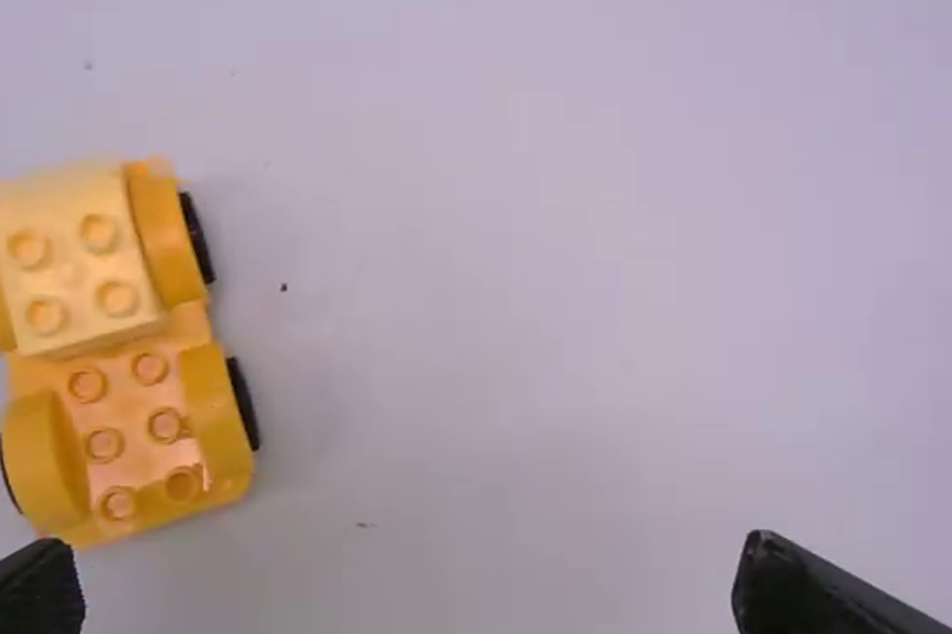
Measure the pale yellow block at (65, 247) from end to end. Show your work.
True span ~ 4.5 cm
Endpoints: (44, 173), (95, 346)
Apparent span = sqrt((95 - 44)**2 + (346 - 173)**2) = 180 px
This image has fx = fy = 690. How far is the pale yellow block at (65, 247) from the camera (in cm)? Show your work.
Distance = focal length * true span / apparent span = 690 * 4.5 / 180 = 17.2 cm
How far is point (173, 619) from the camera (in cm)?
18.8
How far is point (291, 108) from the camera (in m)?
0.213
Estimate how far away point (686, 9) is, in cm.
24.3
